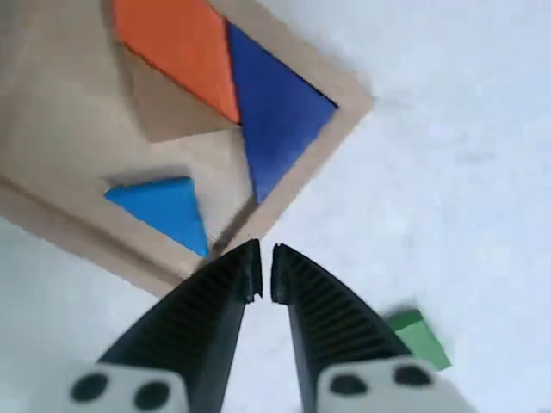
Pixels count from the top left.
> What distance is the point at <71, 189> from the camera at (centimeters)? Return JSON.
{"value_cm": 16}
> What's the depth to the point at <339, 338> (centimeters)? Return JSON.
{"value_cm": 9}
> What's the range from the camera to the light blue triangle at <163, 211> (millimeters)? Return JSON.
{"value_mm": 156}
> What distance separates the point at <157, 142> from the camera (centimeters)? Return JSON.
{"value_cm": 15}
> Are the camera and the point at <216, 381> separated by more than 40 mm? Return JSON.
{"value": true}
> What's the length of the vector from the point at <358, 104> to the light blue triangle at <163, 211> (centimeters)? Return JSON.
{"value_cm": 9}
